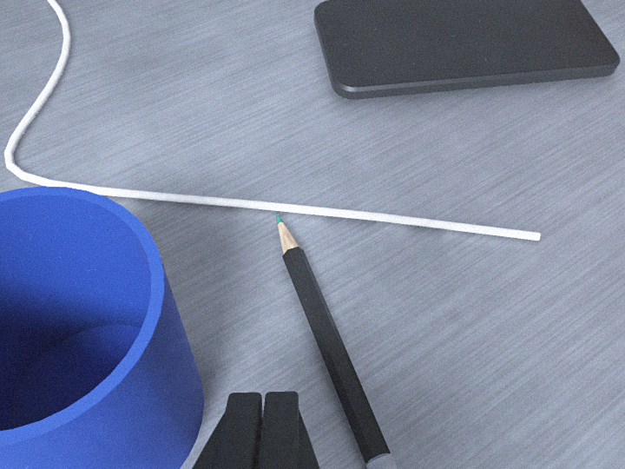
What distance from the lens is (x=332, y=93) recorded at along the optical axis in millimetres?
298

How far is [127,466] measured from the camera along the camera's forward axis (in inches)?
6.25

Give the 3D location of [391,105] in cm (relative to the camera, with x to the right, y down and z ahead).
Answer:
(3.9, -6.5, 29.5)

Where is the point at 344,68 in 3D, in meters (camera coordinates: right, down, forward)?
(0.016, -0.084, 0.297)

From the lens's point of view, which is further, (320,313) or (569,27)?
(569,27)

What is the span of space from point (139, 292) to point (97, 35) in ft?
0.62

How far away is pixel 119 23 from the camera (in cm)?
32.4

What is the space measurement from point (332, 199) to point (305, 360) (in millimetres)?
76

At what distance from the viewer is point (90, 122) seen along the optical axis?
28.1cm

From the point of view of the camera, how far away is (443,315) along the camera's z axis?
0.23 metres

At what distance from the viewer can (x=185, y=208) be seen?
254 millimetres

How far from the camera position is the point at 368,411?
0.20 metres

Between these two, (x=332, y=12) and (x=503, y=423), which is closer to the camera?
(x=503, y=423)

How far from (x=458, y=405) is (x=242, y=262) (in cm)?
9.9

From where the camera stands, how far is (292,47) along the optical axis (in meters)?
0.32

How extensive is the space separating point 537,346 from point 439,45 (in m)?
0.17
